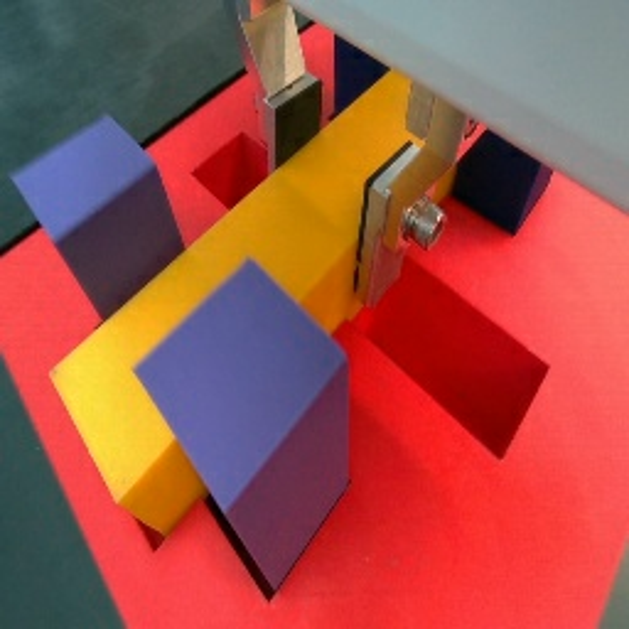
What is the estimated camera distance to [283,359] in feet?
0.25

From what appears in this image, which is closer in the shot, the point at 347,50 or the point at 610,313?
the point at 610,313

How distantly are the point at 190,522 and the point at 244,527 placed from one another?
5.1 cm

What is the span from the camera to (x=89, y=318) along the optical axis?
6.05 inches

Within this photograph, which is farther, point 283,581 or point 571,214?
point 571,214

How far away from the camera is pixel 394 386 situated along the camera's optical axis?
0.13m

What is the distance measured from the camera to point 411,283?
0.526 ft

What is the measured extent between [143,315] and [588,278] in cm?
15.7

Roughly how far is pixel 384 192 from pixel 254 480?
0.220ft

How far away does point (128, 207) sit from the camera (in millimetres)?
107

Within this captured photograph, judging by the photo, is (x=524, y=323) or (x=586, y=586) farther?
(x=524, y=323)

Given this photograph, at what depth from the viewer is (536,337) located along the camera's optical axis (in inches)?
5.28

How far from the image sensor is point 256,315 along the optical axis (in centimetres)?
8.0

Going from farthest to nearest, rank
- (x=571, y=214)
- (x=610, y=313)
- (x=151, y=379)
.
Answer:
(x=571, y=214)
(x=610, y=313)
(x=151, y=379)

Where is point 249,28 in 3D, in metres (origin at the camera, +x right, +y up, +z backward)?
(-0.017, 0.064, -0.114)

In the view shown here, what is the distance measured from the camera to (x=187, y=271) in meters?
0.12

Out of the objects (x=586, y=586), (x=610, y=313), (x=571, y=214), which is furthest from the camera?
(x=571, y=214)

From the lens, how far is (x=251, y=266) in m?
0.09

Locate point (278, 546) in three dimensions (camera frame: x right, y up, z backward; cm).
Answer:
(-0.7, -4.0, -9.0)

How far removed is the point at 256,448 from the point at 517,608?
8.0 centimetres

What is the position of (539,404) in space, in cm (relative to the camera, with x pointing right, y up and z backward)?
(7.5, -2.1, -12.3)

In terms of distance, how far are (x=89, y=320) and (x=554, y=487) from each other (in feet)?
0.55

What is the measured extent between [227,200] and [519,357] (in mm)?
158
